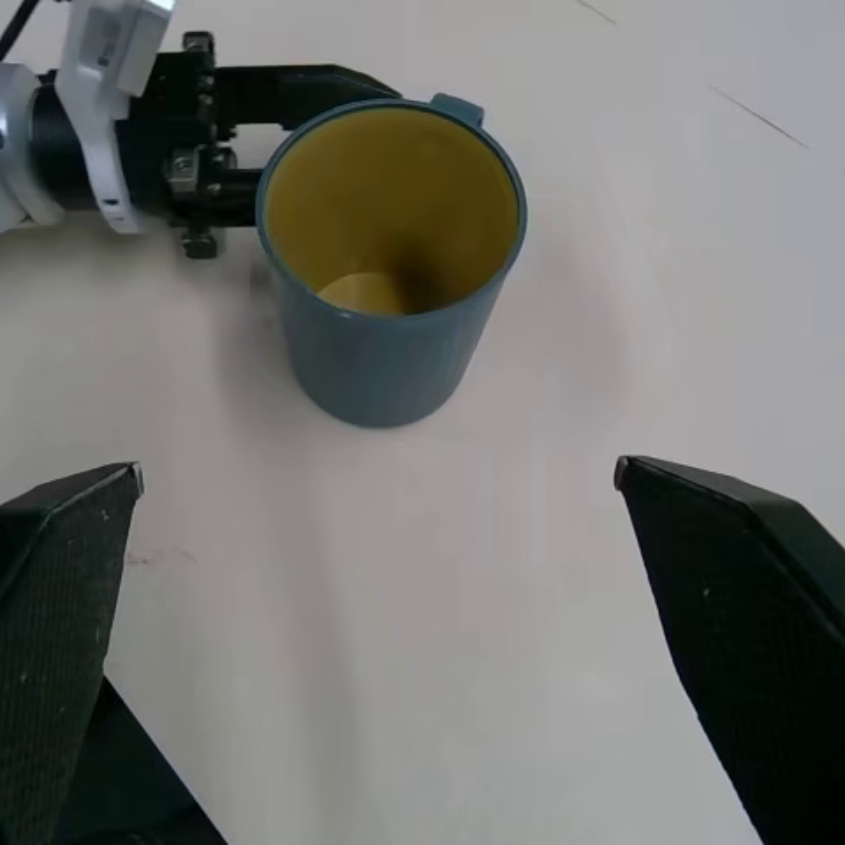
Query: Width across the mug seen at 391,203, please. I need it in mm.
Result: 74
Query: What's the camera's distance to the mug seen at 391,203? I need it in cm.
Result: 24.7
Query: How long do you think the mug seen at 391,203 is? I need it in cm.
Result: 10.8
